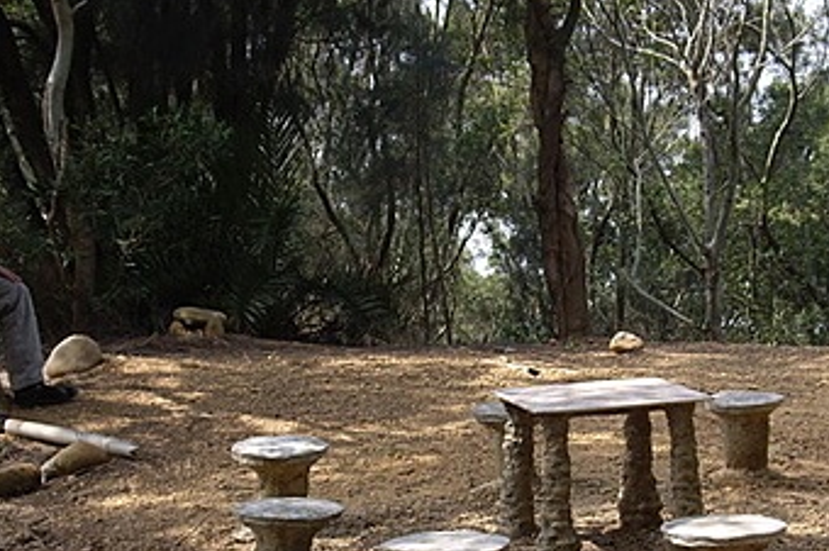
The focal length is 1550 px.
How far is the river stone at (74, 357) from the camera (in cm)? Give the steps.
Opposite edges: (43, 371), (104, 354)
True size ≈ 36.1 cm
Size in the image = √((104 - 43)² + (371 - 354)²) = 63 px
Depth = focal length × true size / size in the image = 1550 × 36.1 / 63 = 888.2 cm
